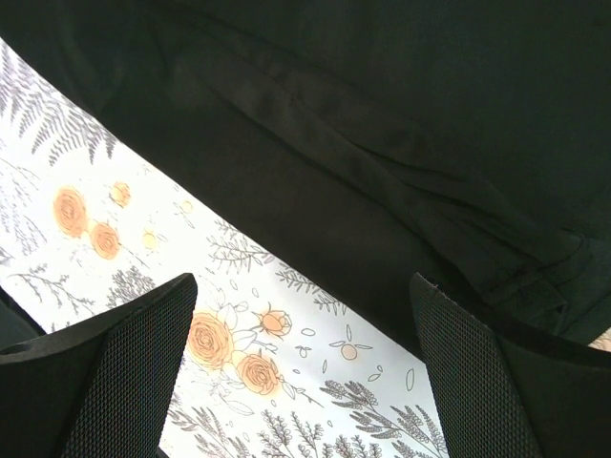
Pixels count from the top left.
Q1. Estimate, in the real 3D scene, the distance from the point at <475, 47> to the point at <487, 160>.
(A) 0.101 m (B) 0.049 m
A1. (B) 0.049 m

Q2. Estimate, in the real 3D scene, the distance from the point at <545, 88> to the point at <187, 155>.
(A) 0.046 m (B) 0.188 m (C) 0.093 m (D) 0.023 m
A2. (B) 0.188 m

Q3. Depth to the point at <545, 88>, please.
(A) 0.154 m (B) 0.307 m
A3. (A) 0.154 m

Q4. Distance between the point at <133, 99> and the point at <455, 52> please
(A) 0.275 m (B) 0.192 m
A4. (B) 0.192 m

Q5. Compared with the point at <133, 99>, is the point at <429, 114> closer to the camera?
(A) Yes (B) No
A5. (A) Yes

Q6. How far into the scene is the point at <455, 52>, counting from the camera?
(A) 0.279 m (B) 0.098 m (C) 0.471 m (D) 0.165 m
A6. (D) 0.165 m

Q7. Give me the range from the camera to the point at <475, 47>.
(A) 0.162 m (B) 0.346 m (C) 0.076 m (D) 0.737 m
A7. (A) 0.162 m

